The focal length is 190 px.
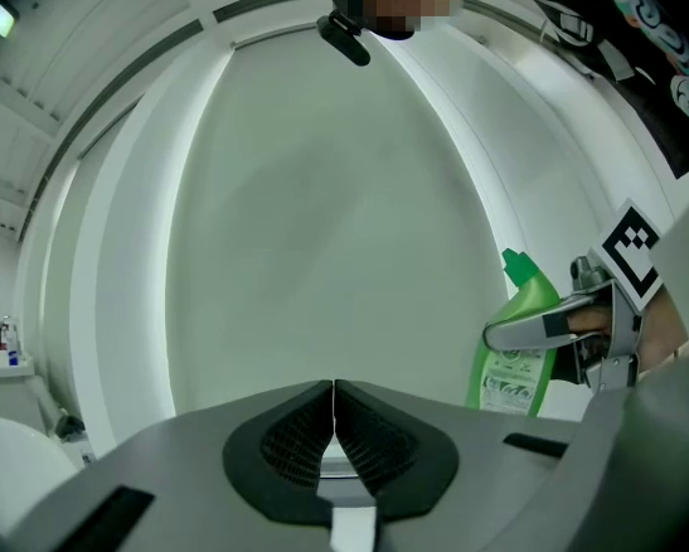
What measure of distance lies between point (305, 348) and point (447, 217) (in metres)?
0.402

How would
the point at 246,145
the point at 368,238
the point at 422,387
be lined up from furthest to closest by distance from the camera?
the point at 246,145
the point at 368,238
the point at 422,387

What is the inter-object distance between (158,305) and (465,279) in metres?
0.718

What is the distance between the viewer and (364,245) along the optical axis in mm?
383

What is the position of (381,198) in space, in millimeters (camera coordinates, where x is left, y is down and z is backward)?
(-82, -173, -411)

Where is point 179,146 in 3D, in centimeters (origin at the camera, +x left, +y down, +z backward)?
(58.8, -48.8, -48.3)

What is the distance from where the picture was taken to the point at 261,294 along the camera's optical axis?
0.364 meters

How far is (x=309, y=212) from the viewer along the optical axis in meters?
0.410

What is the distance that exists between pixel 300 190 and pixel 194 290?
0.343 metres

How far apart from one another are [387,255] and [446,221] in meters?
0.158

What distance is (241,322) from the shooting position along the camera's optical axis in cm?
34.8

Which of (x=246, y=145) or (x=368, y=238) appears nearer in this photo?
(x=368, y=238)

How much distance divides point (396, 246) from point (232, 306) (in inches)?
14.21

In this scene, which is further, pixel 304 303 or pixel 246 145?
pixel 246 145

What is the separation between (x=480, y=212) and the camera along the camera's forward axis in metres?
0.384

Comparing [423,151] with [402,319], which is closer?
[402,319]

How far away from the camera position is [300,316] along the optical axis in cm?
35.0

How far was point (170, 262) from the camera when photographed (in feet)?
1.275

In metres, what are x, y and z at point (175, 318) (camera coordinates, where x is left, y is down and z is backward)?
(0.401, 0.095, -0.351)

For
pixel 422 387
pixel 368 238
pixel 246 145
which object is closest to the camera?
pixel 422 387

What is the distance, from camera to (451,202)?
394 mm

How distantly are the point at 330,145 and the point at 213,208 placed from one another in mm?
354

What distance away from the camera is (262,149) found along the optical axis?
477 millimetres
